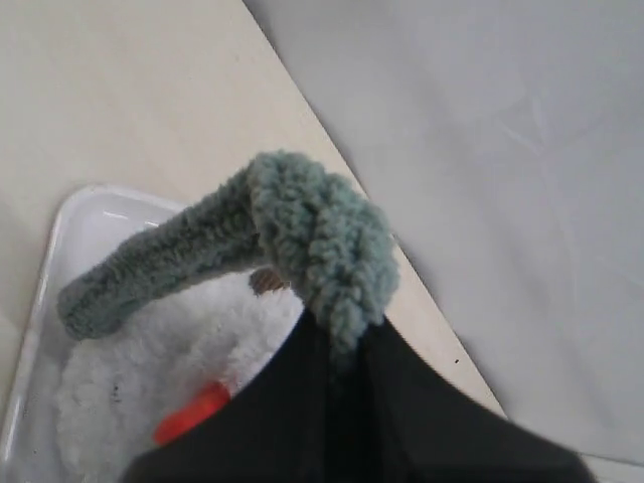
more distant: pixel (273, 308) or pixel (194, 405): Pixel (273, 308)
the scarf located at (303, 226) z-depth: 116mm
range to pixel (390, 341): 93mm
